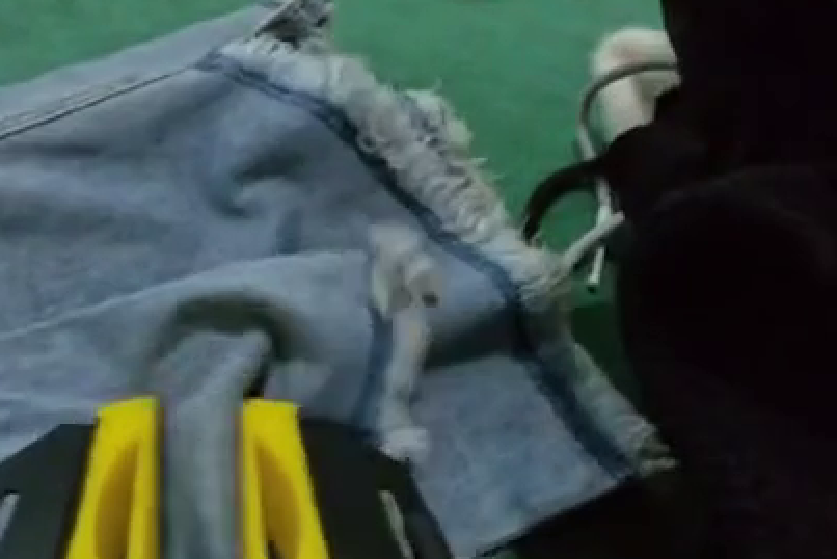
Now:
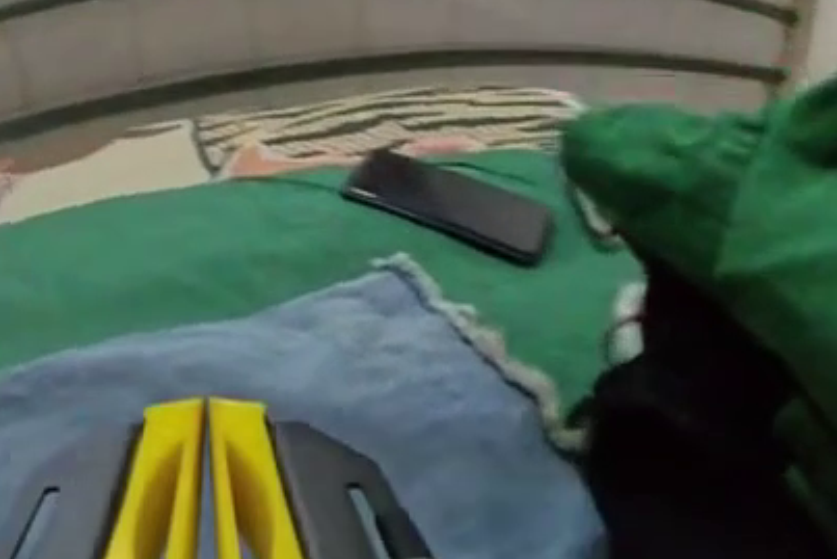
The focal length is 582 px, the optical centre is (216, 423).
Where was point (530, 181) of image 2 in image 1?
out of view
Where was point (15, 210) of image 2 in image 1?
out of view
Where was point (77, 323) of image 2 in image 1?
out of view
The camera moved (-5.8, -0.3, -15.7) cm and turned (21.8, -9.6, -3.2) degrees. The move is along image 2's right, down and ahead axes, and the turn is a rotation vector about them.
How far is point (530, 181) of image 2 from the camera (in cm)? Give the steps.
In image 1: out of view, so can't triangulate
Depth by eye ≈ 68.4 cm
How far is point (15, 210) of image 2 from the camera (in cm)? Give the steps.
In image 1: out of view, so can't triangulate
Depth by eye ≈ 79.7 cm
